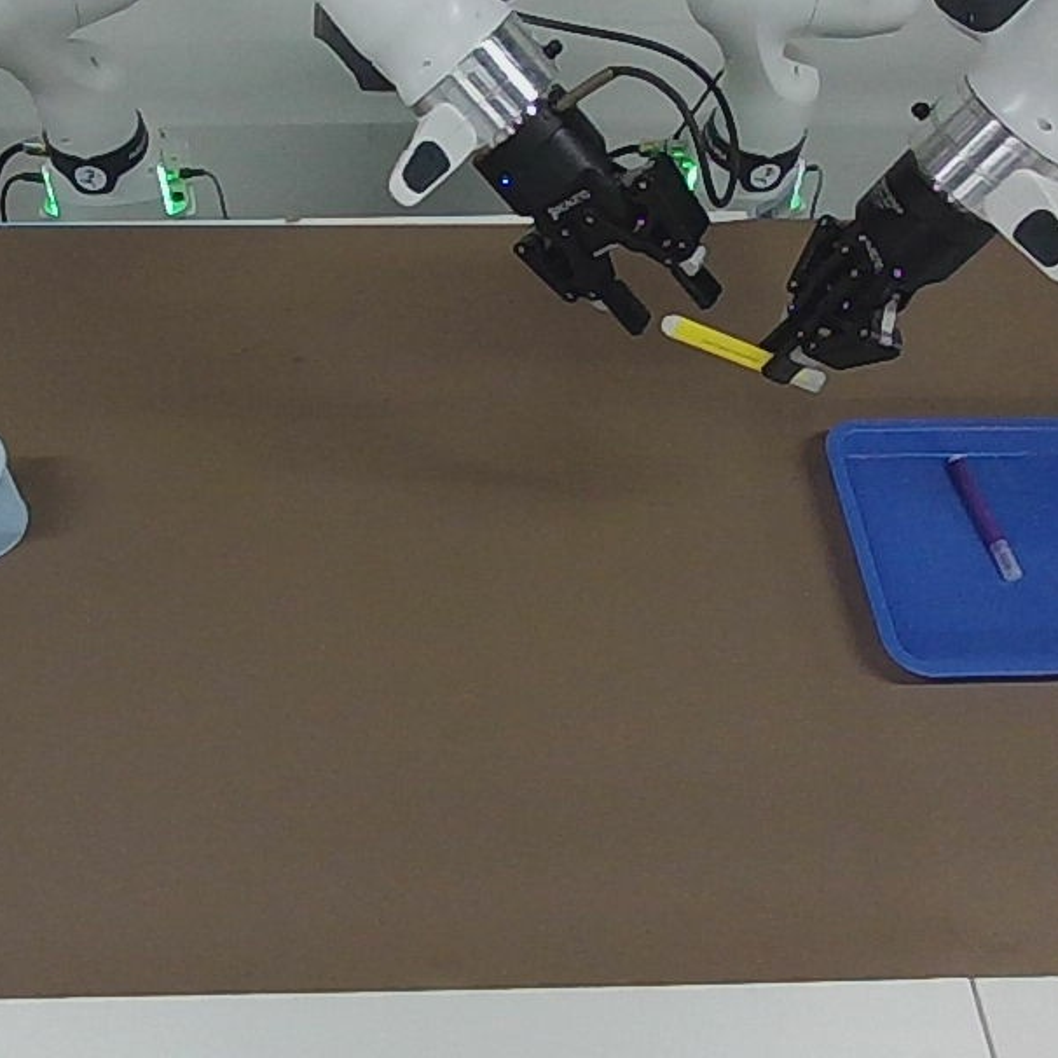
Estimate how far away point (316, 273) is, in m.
1.193
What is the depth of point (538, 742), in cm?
89.3
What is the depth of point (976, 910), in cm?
81.9
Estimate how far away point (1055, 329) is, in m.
1.166
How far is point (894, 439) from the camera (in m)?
1.053
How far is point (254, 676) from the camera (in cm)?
92.1
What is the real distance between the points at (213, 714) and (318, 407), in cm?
32.8
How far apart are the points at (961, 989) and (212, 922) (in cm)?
55.5
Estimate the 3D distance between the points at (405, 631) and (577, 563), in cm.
17.2
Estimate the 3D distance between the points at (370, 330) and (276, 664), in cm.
38.5
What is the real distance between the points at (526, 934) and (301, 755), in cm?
22.4
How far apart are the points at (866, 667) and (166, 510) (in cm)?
64.7
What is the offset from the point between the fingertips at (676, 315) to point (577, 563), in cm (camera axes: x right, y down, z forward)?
-3.5, 20.2, 25.4
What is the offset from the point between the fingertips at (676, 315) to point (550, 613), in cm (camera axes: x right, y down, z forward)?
-6.2, 24.4, 22.5
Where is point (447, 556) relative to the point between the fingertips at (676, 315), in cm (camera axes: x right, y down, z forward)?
-15.4, 19.5, 25.4
